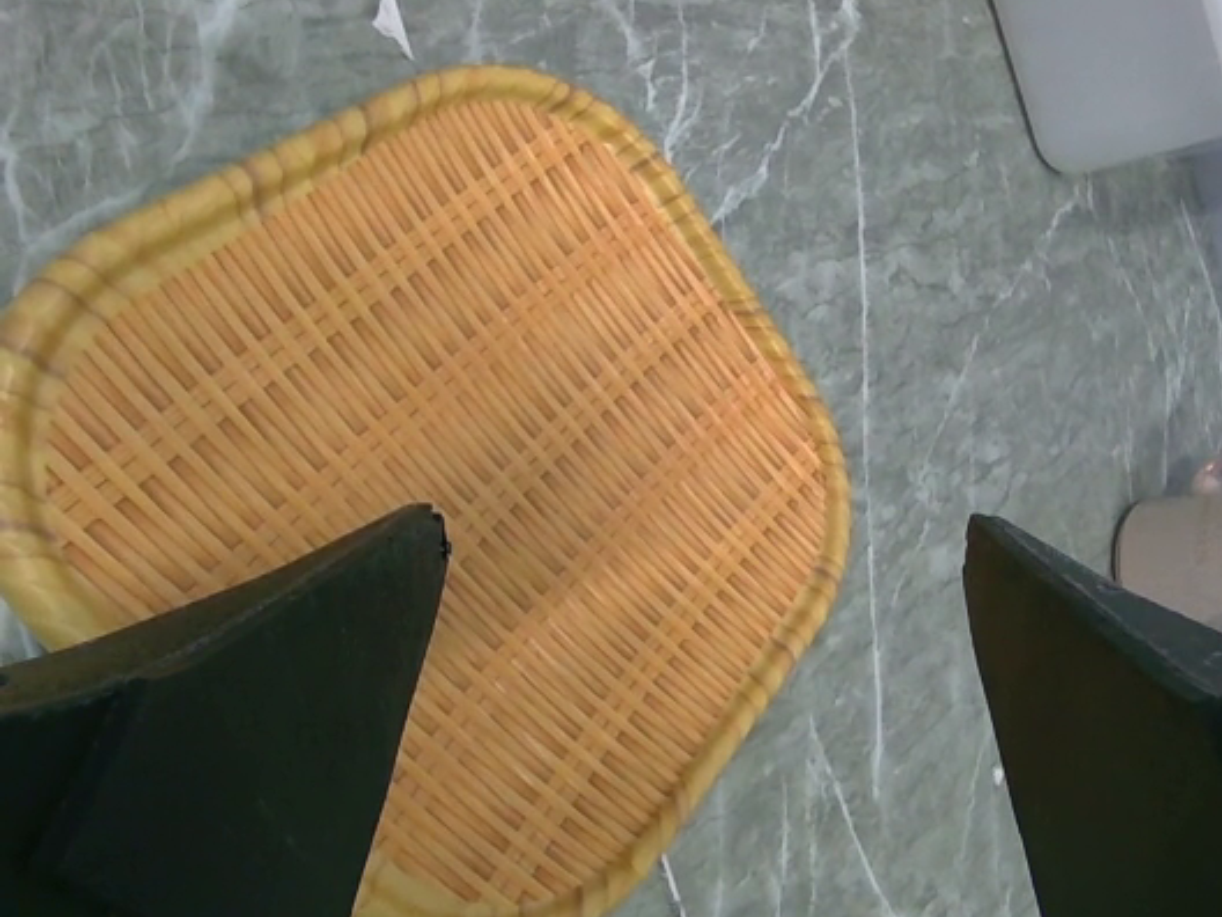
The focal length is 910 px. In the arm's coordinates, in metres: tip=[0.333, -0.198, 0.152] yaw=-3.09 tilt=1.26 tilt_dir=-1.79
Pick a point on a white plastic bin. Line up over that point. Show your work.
White plastic bin: at (1139, 52)
Spot straight below the gripper: (400, 590)
Gap right in the image ≈ 0.309 m
Gap up in the image ≈ 0.284 m
Image right, in the arm's axes = (cos(yaw), sin(yaw)) = (cos(-3.09), sin(-3.09)) = (-0.999, -0.052)
Image up, in the arm's axes = (-sin(yaw), cos(yaw)) = (0.052, -0.999)
Move = gap right × image right + gap up × image up = 0.309 × (-0.999, -0.052) + 0.284 × (0.052, -0.999) = (-0.294, -0.300) m
Goal = tip + move = (0.333, -0.198) + (-0.294, -0.300) = (0.039, -0.498) m
Length of the move = √((-0.294)² + (-0.300)²) = 0.420 m
Already lined up (within 0.02 m)? 0.420 ≥ 0.02, so no
